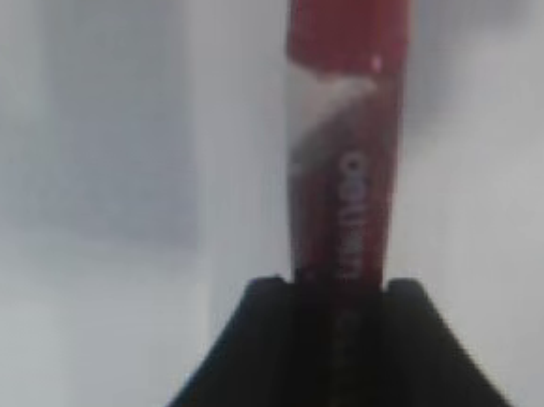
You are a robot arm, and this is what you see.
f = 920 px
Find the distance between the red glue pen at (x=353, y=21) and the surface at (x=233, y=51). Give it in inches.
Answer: 1.5 inches
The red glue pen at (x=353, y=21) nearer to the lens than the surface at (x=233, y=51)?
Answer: yes
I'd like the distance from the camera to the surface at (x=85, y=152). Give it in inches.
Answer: 5.4 inches
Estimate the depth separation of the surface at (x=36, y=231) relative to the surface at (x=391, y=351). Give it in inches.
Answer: 1.6 inches
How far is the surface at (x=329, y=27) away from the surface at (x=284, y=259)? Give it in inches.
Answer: 2.3 inches
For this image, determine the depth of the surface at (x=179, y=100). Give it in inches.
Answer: 5.3 inches
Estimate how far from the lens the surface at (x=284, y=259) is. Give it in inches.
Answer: 5.9 inches
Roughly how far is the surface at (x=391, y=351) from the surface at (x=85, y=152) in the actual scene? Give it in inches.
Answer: 2.3 inches
